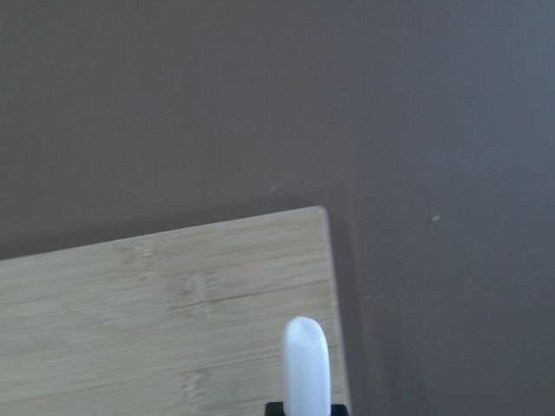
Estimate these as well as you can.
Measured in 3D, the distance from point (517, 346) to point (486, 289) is 3.5 centimeters.
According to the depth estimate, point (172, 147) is 19.6 centimeters from the camera.
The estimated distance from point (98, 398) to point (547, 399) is 22.6 centimeters.
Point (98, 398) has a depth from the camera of 18.6 centimeters.
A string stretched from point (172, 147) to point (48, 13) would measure 8.5 centimeters.
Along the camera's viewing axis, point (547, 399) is 20.9 centimeters out.
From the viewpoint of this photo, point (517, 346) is 20.8 centimeters away.
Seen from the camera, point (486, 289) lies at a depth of 20.5 centimeters.
